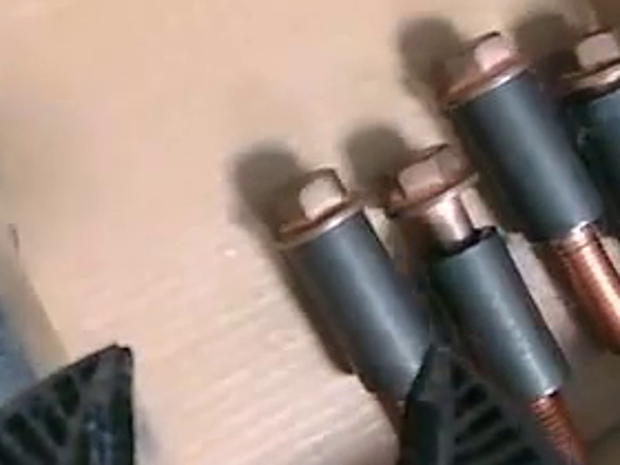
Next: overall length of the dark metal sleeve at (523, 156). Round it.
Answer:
3 centimetres
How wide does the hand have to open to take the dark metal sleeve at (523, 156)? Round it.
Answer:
2 centimetres
